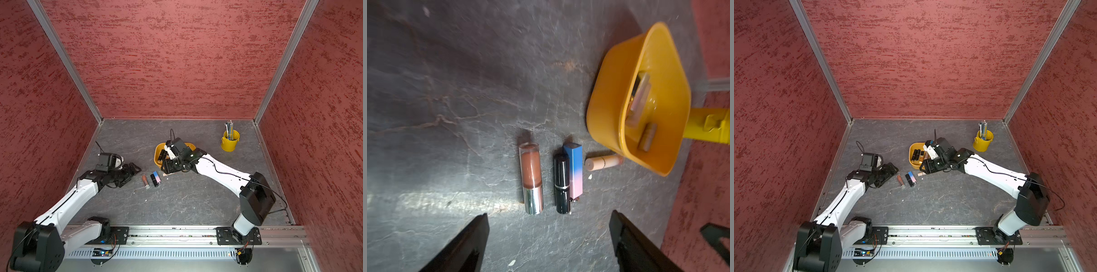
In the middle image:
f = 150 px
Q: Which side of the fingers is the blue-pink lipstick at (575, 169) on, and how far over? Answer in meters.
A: Probably 0.035 meters right.
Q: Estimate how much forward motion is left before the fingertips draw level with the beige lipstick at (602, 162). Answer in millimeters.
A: The beige lipstick at (602, 162): 136 millimeters.
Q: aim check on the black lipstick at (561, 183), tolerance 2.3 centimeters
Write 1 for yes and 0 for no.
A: 0
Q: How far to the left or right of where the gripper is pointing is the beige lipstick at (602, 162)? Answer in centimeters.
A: Roughly 8.4 centimeters right for the beige lipstick at (602, 162).
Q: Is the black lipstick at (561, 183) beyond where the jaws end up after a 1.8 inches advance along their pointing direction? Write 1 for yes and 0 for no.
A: 1
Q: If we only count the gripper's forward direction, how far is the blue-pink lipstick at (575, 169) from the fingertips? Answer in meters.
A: Roughly 0.101 meters.
